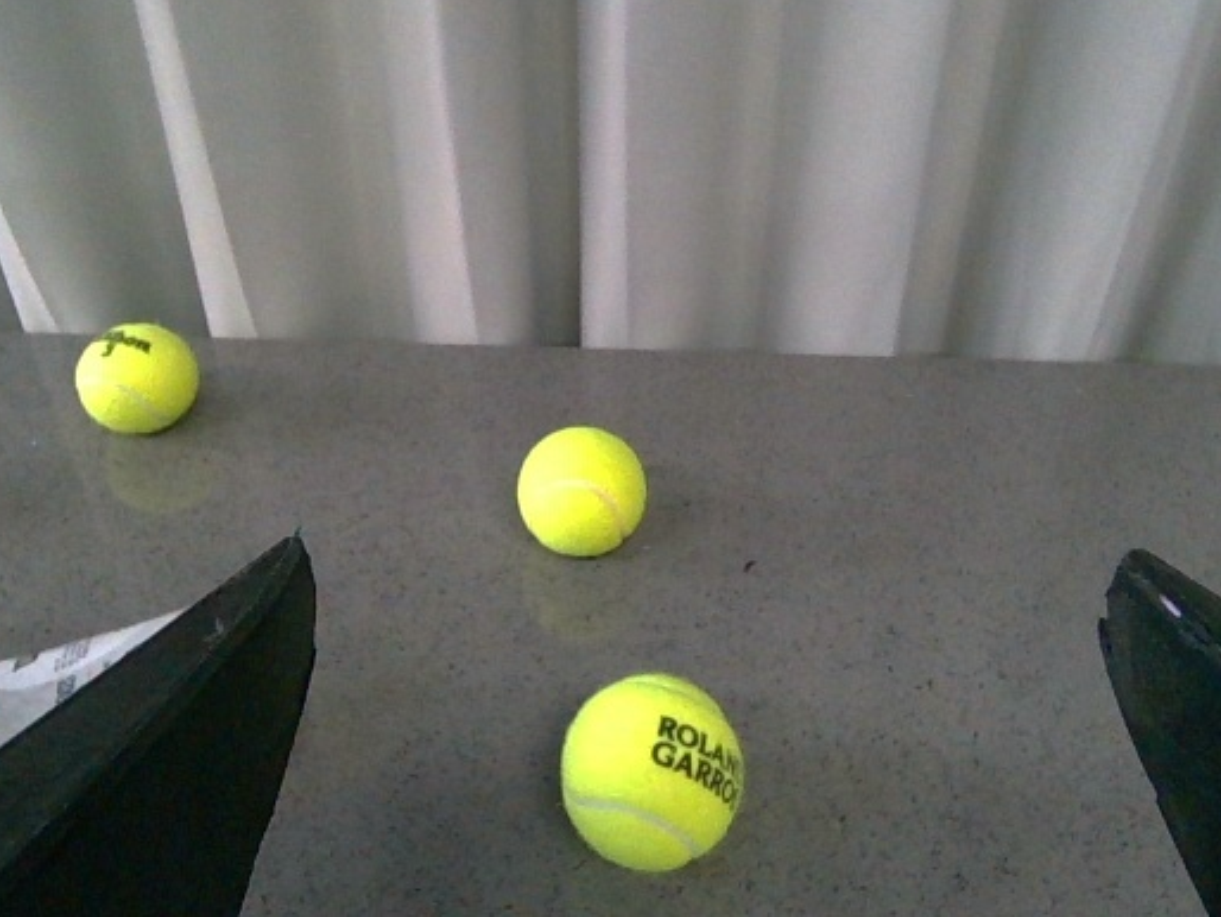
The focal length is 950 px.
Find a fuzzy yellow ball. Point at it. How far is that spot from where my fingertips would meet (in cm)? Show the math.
Where the fingertips would meet: at (690, 570), depth ≈ 10.0 cm
Fuzzy yellow ball: at (580, 490), depth ≈ 46.9 cm
Forward = object depth - fingertip depth = 46.9 - 10.0 = 36.9 cm
Right of the fingertips ≈ -2.5 cm
Down from the fingertips ≈ 4.3 cm
Straight-line distance = √(forward² + right² + down²) = √(36.9² + (-2.5)² + 4.3²) = 37.2 cm
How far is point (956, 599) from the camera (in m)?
0.48
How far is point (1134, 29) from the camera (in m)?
0.57
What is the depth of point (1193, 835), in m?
0.09
